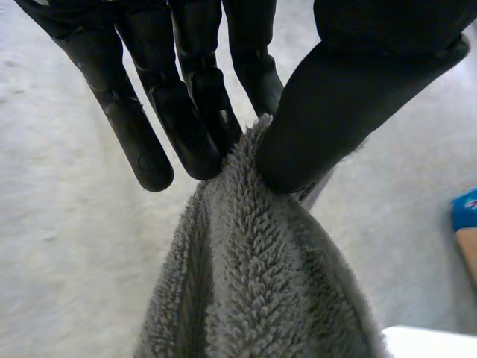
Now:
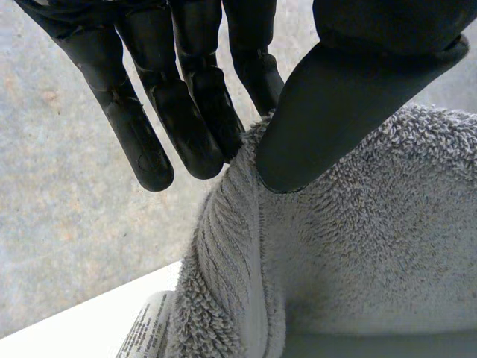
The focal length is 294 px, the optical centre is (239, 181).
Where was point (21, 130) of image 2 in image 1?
out of view
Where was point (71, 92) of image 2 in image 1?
[12, 300]
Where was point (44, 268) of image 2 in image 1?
out of view
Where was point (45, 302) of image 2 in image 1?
out of view
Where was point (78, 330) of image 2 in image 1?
out of view
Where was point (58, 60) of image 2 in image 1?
[4, 265]
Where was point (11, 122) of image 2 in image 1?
out of view
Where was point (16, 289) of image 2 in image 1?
out of view
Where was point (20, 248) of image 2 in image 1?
out of view
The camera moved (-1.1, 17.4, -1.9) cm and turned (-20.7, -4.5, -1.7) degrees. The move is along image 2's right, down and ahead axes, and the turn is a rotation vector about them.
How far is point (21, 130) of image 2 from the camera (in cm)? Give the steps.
Match in image 1: out of view, so can't triangulate
Estimated depth ~ 53.6 cm
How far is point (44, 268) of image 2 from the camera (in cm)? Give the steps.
Match in image 1: out of view, so can't triangulate
Estimated depth ~ 56.4 cm
